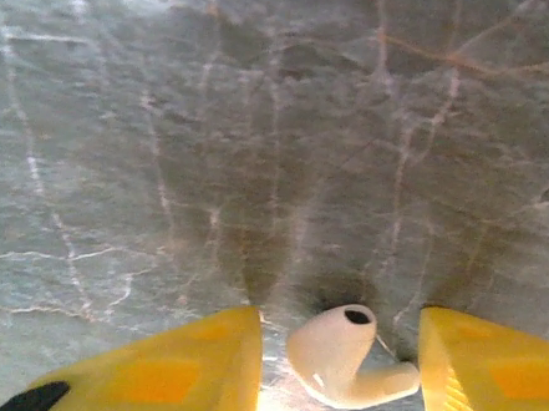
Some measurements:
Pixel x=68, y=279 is 0.0 centimeters above the countertop.
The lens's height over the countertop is 4.9 centimeters.
